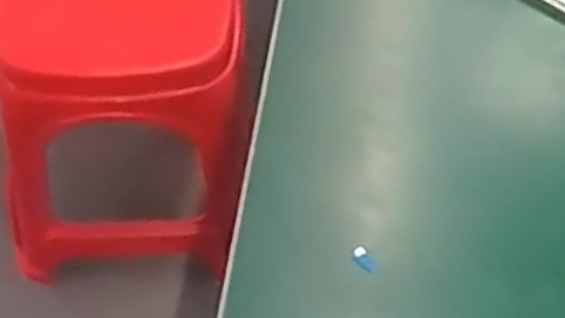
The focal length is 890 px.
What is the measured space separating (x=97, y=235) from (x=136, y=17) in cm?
32.7

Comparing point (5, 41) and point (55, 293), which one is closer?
point (5, 41)

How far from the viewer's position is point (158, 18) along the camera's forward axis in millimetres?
962

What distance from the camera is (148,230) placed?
3.805 ft

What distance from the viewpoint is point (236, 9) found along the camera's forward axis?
38.36 inches

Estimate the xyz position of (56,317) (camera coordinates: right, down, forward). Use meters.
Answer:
(-0.306, 0.215, 1.192)

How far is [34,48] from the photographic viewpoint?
3.014ft

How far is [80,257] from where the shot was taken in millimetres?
1175

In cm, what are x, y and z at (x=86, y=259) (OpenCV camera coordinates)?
(-26.6, 13.7, 119.3)

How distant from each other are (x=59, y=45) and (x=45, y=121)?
93mm

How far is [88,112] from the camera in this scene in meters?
0.96

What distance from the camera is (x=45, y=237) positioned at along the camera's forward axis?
1142mm

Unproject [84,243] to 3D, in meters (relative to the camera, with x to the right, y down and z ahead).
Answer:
(-0.259, 0.111, 1.155)

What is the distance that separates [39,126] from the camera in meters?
0.98

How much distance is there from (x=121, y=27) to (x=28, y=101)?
0.424ft

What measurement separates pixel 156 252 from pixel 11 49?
38.7cm

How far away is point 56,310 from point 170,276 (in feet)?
0.53

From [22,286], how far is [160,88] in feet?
1.40

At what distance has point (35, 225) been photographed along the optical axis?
1.13m
